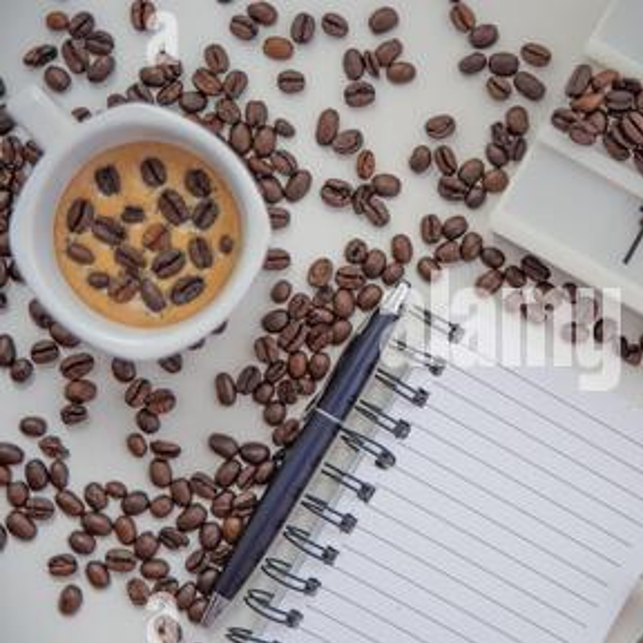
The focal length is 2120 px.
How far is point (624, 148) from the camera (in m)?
0.725
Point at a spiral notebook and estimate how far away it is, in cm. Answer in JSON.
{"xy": [472, 523], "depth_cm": 75.0}
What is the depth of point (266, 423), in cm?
74.5
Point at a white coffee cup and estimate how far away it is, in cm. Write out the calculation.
Position in the image: (65, 166)
Edges: (21, 92), (210, 331)
Size in the image = √((210 - 21)² + (331 - 92)²) = 305 px
Real size ≈ 10.0 cm
Depth = focal length × real size / size in the image = 2120 × 10.0 / 305 = 69.5 cm
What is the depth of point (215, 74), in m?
0.745
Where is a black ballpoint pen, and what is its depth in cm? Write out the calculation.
Position in the image: (309, 449)
Edges: (206, 624), (407, 284)
Size in the image = √((407 - 206)² + (624 - 284)²) = 395 px
Real size ≈ 13.7 cm
Depth = focal length × real size / size in the image = 2120 × 13.7 / 395 = 73.5 cm
